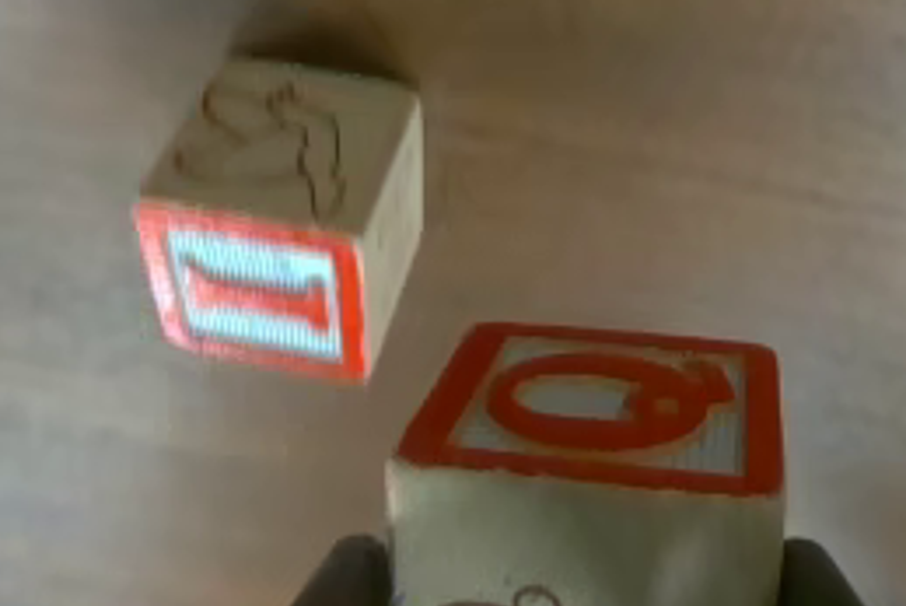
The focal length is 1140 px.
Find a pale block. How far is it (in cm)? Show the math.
Location: (582, 474)
Opposite edges: (397, 570), (778, 570)
Apparent span = 778 - 397 = 381 px
True span ≈ 2.8 cm
Depth = focal length * true span / apparent span = 1140 * 2.8 / 381 = 8.4 cm
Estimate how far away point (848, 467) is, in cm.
20.8
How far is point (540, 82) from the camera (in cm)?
15.7
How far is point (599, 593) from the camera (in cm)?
8.4
